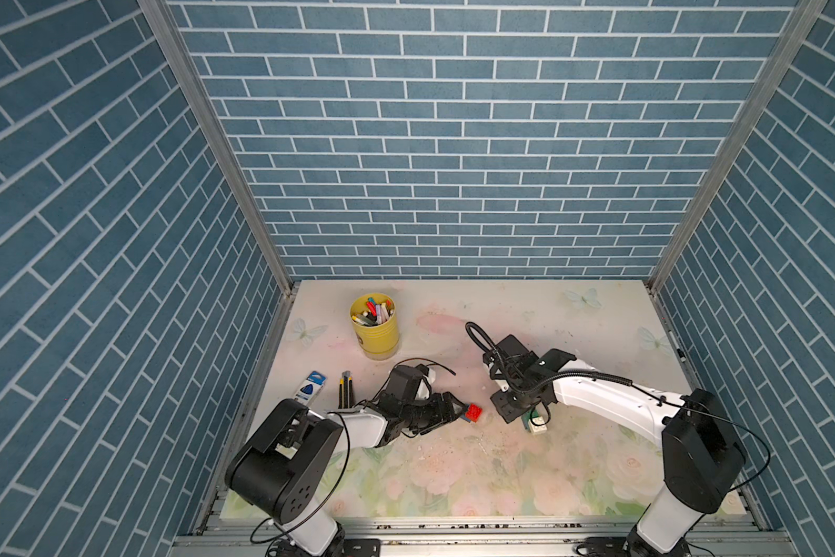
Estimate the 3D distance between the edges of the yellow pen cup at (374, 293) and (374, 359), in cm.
17.2
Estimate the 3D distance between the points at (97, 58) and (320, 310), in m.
0.705
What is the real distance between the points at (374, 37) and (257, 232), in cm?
60.6
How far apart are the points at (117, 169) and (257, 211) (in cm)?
40.4
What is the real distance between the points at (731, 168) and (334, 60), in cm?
94.1
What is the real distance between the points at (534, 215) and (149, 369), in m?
0.941
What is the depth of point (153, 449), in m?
0.720
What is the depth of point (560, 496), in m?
0.836
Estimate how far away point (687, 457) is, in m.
0.451
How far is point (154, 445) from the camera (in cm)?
72.4
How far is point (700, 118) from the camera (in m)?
0.880
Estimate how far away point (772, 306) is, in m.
0.814
